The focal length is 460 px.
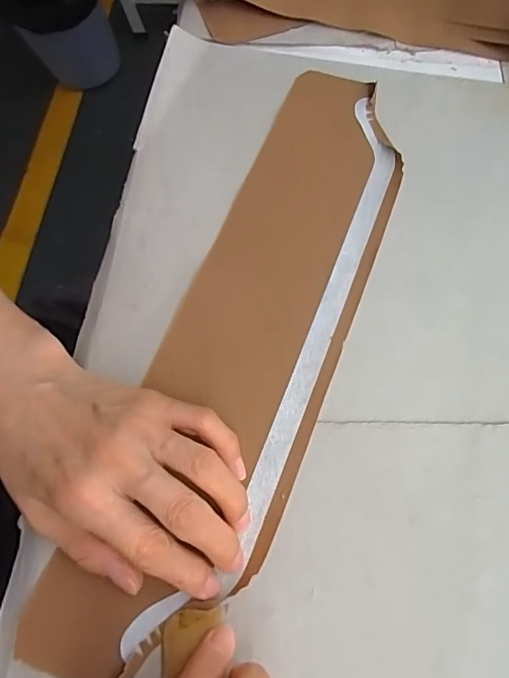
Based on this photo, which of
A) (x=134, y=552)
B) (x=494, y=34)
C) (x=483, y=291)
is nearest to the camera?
(x=134, y=552)

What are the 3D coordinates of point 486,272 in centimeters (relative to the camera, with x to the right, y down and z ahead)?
(16.3, -4.8, 29.2)

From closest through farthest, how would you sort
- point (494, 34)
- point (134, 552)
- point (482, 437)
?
point (134, 552), point (482, 437), point (494, 34)

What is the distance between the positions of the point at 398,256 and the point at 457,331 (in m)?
0.064

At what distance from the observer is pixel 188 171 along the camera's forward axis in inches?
12.87

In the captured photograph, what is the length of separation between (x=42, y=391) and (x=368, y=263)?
0.206 meters

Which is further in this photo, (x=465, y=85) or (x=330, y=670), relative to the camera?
(x=465, y=85)

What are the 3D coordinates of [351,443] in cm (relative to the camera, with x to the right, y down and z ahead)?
(6.0, 5.9, 26.9)

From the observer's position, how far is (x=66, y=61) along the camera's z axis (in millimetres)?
1344

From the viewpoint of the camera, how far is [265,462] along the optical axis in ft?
0.889

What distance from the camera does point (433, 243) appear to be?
0.987 feet

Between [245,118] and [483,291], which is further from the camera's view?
[245,118]

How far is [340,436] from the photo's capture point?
0.270 metres

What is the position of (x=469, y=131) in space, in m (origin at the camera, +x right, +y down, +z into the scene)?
(0.168, -0.162, 0.316)

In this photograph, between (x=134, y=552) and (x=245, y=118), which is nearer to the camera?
(x=134, y=552)

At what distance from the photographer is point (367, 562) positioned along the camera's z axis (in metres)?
0.259

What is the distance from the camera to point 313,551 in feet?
0.864

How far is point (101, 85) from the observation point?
1.386 m

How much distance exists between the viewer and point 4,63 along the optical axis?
1452 millimetres

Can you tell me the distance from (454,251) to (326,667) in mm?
253

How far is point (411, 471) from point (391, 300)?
0.344 feet

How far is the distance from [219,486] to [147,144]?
241 mm

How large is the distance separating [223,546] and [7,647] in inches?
4.66
